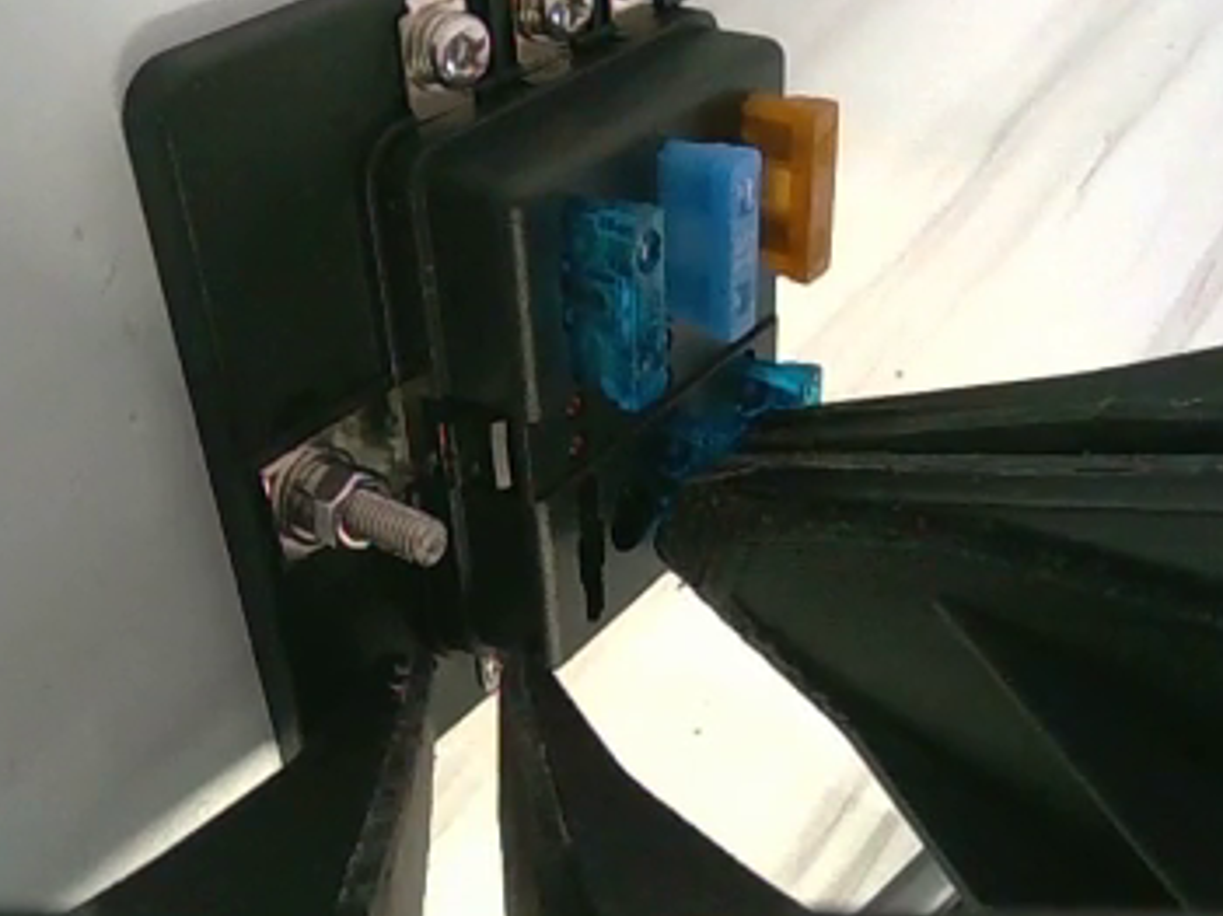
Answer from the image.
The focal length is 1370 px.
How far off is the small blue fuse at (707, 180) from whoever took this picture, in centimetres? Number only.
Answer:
12.5
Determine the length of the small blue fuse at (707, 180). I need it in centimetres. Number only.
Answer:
1.8
